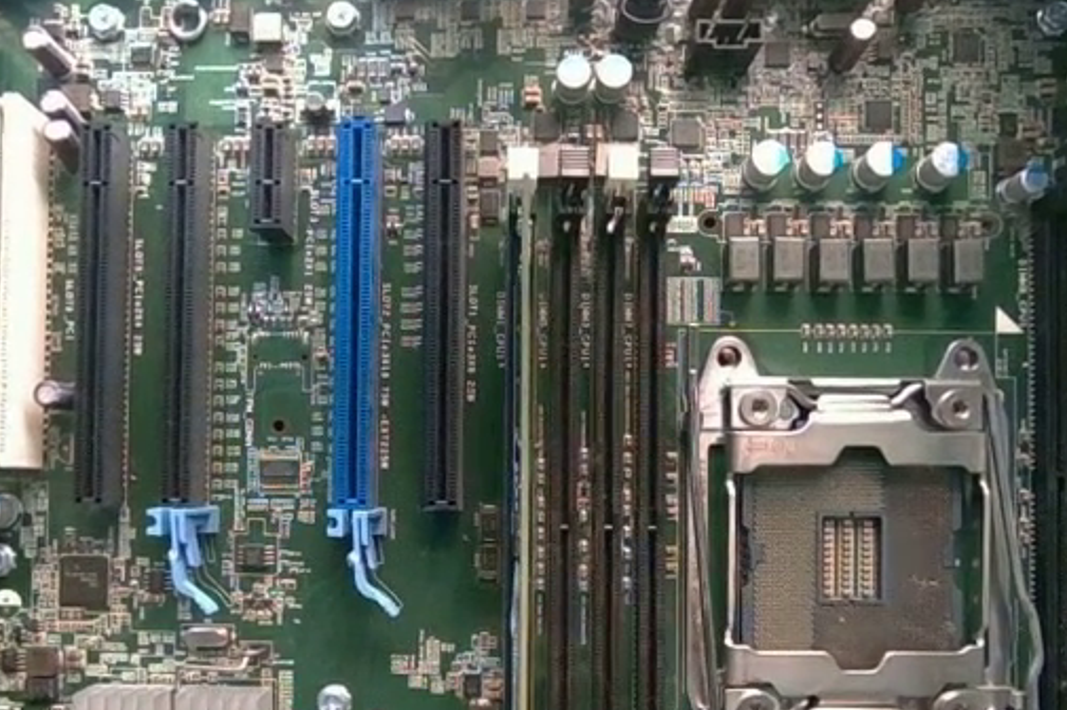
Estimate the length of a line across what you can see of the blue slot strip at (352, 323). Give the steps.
Actual size ≈ 11.0 cm
Endpoints: (344, 121), (365, 596)
Apparent size = √((365 − 344)² + (596 − 121)²) = 475 px
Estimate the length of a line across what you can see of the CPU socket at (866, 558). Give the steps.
Actual size ≈ 7.5 cm
Endpoints: (687, 558), (1006, 558)
Apparent size = 1006 − 687 = 319 px
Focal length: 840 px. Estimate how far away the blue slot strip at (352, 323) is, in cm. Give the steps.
Depth = focal length × actual size ÷ apparent size = 840 × 11.0 ÷ 475 = 19.5 cm
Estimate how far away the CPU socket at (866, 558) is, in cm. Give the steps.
Depth = focal length × actual size ÷ apparent size = 840 × 7.5 ÷ 319 = 19.7 cm
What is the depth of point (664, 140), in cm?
20.1
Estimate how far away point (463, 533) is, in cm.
20.0
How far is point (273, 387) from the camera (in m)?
0.20
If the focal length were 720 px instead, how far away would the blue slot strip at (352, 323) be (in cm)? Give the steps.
Depth = focal length × actual size ÷ apparent size = 720 × 11.0 ÷ 475 = 16.7 cm
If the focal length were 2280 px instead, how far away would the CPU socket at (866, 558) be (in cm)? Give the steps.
Depth = focal length × actual size ÷ apparent size = 2280 × 7.5 ÷ 319 = 53.6 cm
